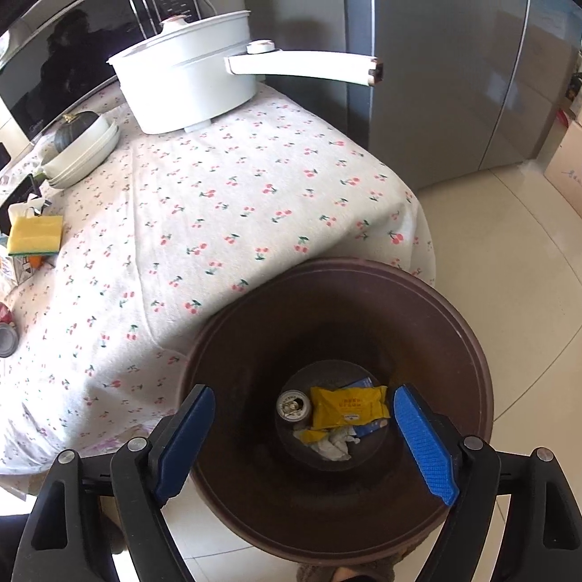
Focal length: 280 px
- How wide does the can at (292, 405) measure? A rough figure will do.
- 2 inches
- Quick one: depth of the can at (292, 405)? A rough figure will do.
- 16 inches
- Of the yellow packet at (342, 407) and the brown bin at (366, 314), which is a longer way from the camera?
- the yellow packet
